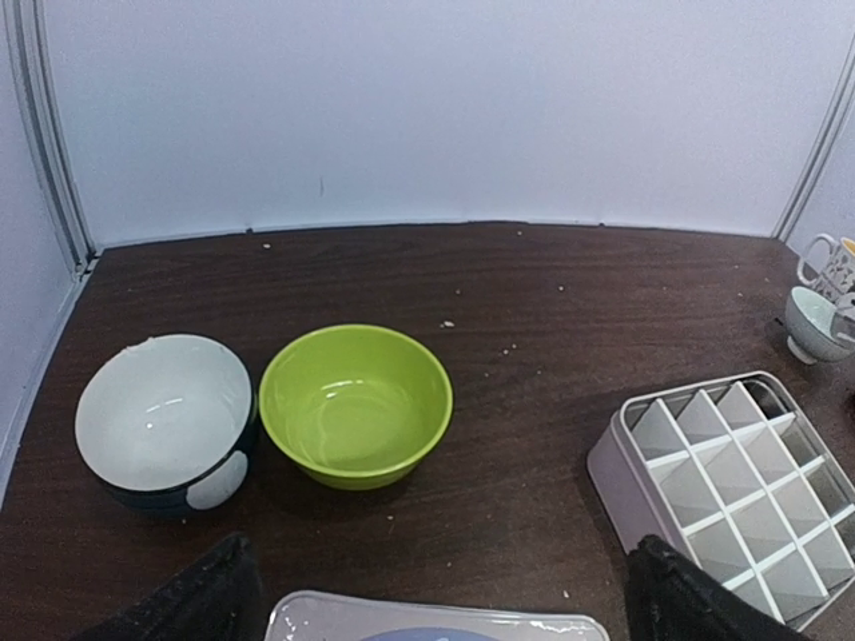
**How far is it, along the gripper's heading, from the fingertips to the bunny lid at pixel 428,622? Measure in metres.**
0.058 m or so.

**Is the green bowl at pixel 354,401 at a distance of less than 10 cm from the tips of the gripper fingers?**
nope

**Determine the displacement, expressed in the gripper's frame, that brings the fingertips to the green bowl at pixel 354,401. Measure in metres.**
Using the gripper's own axes, the move from the fingertips to the green bowl at pixel 354,401 is 0.061 m to the left, 0.078 m down and 0.190 m forward.

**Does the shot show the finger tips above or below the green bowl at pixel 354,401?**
In the shot, the finger tips are below the green bowl at pixel 354,401.

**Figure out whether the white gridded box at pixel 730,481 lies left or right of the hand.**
Right, judging by the image.

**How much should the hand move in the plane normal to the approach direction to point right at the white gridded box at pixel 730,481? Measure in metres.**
Go 0.195 m to the right and 0.109 m down.

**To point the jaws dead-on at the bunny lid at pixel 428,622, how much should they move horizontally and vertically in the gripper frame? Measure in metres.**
In gripper coordinates, pointing the fingers straight at the bunny lid at pixel 428,622 calls for a shift of 0.008 m to the left and 0.132 m down.

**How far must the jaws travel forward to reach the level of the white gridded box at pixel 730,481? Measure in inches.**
Approx. 5.0 in.

